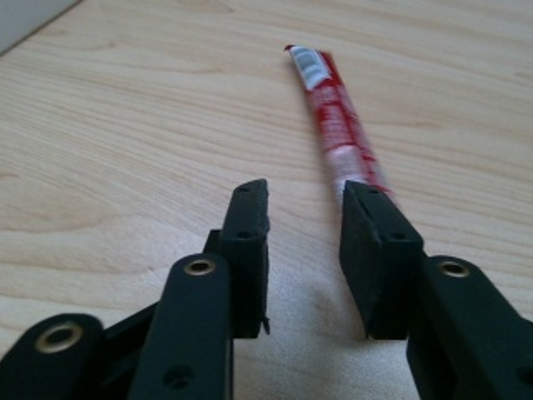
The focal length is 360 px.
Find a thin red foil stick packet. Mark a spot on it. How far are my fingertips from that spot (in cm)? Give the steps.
Where the fingertips would meet: pixel (304, 220), depth ≈ 11.2 cm
Thin red foil stick packet: pixel (337, 125), depth ≈ 16.0 cm
Forward = object depth − fingertip depth = 16.0 − 11.2 = 4.8 cm
Right of the fingertips ≈ 1.8 cm
Down from the fingertips ≈ -3.9 cm
Total distance = √(forward² + right² + down²) = √(4.8² + 1.8² + (-3.9)²) = 6.4 cm
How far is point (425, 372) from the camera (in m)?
0.069
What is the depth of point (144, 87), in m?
0.181
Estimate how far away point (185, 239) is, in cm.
13.2
